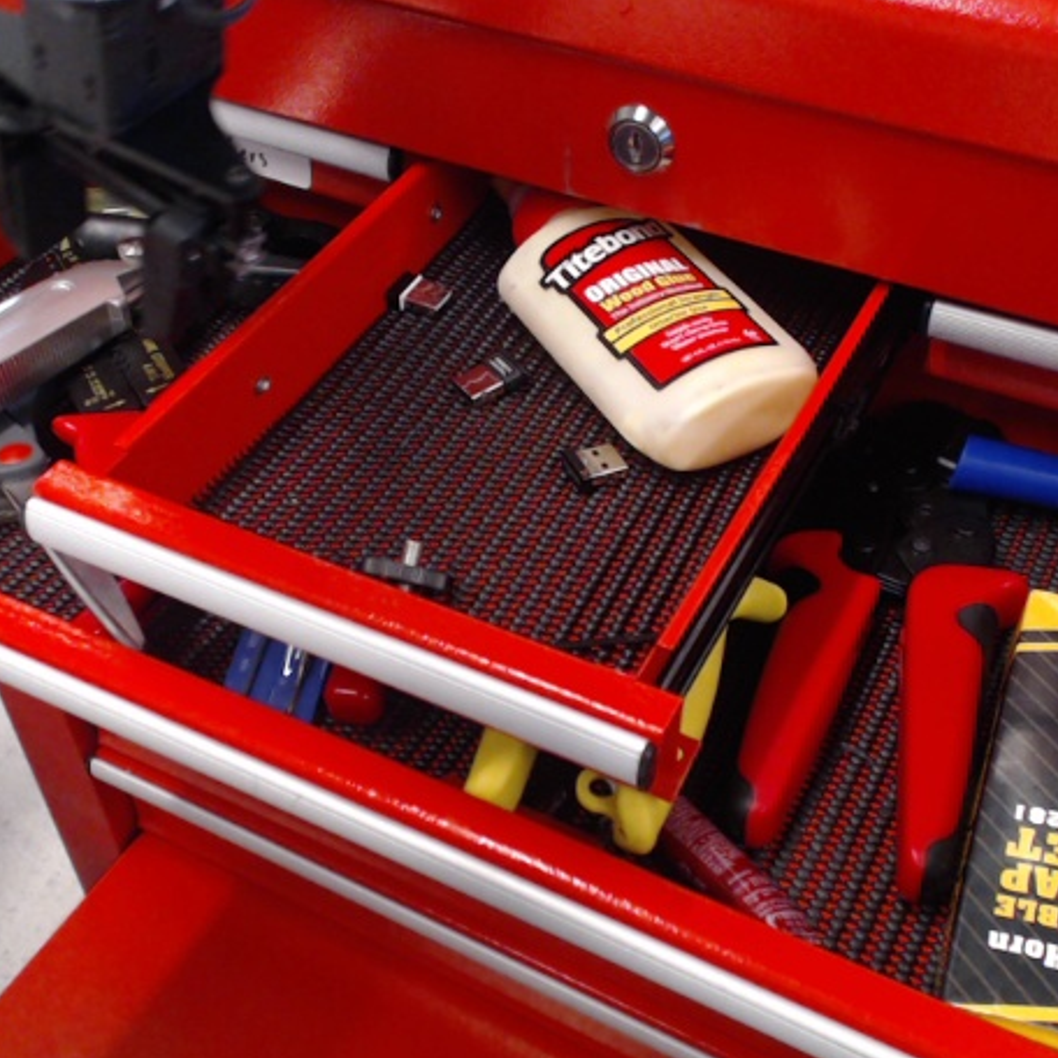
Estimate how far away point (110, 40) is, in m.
0.338
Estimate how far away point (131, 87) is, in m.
0.355
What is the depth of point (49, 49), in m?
0.349
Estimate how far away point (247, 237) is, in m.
0.376
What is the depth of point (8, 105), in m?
0.385
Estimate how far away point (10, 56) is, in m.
0.371
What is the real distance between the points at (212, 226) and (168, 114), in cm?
3.0
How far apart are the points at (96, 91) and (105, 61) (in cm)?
1.0
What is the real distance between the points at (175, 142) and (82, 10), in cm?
4.1
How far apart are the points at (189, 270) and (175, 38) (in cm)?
5.8
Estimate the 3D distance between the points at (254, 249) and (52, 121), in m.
0.059
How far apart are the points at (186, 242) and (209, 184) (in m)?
0.018
